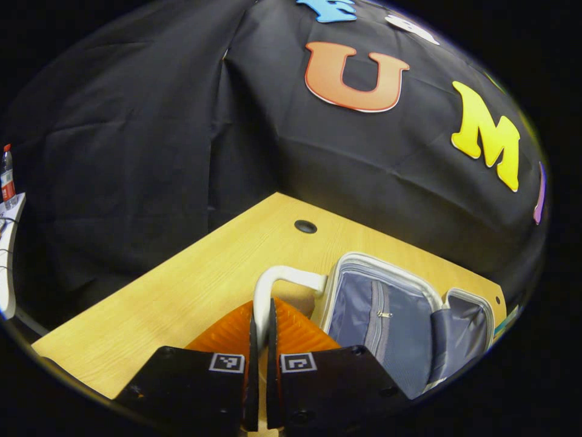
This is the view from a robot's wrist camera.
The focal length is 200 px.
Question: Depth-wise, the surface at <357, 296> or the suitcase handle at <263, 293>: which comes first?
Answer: It's the suitcase handle at <263, 293>.

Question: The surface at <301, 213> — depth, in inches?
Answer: The camera is 17.6 in from the surface at <301, 213>.

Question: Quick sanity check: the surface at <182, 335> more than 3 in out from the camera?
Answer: Yes.

